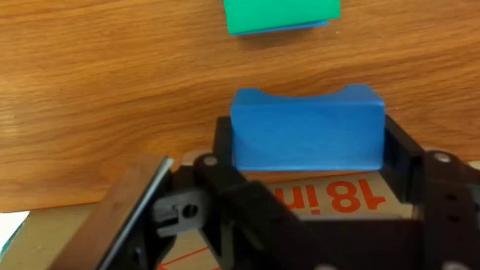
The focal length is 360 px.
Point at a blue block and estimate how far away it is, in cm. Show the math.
Pixel: (317, 133)
Edge pixels: (233, 128), (384, 127)
Span in the image = √((384 − 233)² + (128 − 127)²) = 151 px
Physical span ≈ 6.2 cm
Distance from the camera = focal length × physical span / span in the image = 360 × 6.2 / 151 = 14.8 cm
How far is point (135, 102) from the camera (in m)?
0.276
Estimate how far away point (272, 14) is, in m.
0.195
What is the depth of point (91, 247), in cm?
8.3
